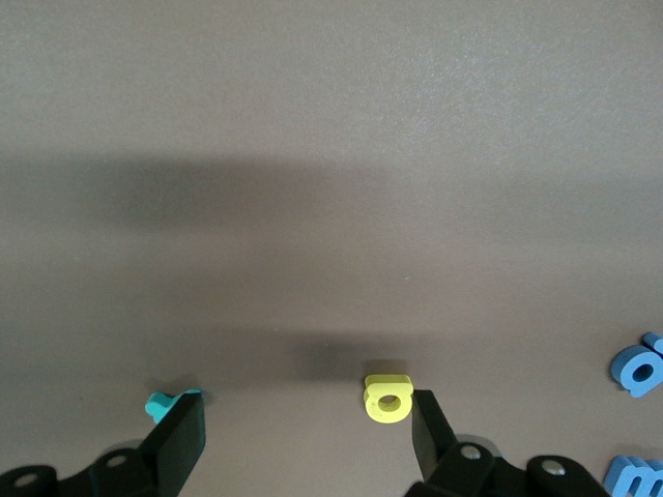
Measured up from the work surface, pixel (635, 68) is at 0.0 cm.
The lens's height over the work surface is 18.5 cm.
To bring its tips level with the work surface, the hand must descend 4.3 cm.
